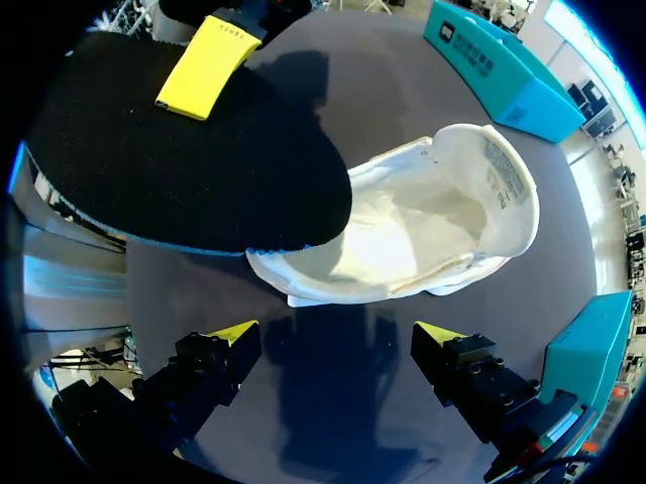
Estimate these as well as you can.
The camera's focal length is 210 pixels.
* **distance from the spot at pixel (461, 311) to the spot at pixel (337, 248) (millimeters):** 160
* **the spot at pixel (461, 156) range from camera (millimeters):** 100
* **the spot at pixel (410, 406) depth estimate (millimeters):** 184
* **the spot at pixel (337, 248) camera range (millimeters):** 179
